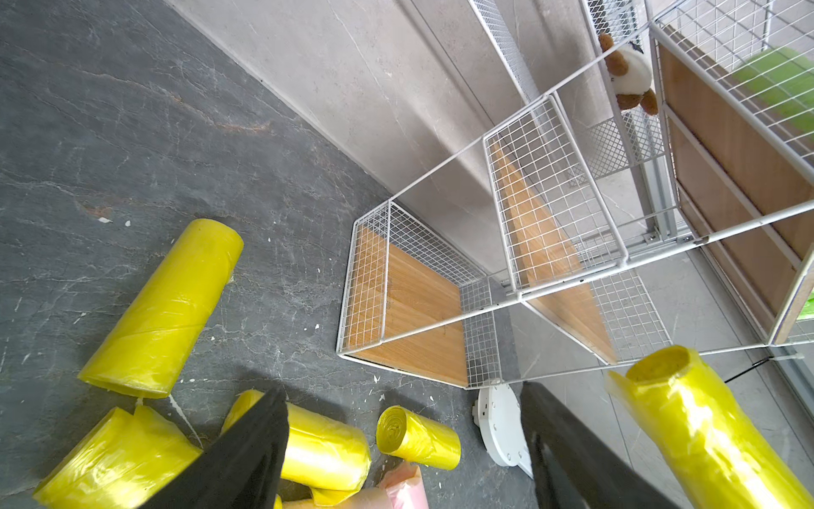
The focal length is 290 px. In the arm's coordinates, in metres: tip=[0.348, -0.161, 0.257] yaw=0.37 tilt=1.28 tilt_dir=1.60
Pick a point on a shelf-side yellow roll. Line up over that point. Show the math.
Shelf-side yellow roll: at (730, 471)
Where the gripper would land: (191, 442)
Offset right in the picture ~ 0.189 m
Offset up in the picture ~ -0.015 m
Picture right, in the arm's axes = (cos(yaw), sin(yaw)) = (cos(0.37), sin(0.37)) = (0.932, 0.362)
Picture up, in the arm's axes = (-sin(yaw), cos(yaw)) = (-0.362, 0.932)
Move = offset right * picture right + offset up * picture up = 0.189 * (0.932, 0.362) + (-0.015) * (-0.362, 0.932) = (0.182, 0.054) m
Goal = tip + move = (0.348, -0.161) + (0.182, 0.054) = (0.530, -0.107) m
Distance to move = sqrt(0.182**2 + 0.054**2) = 0.190 m
Lined up to begin with (within 0.02 m)? 0.190 >= 0.02, so no
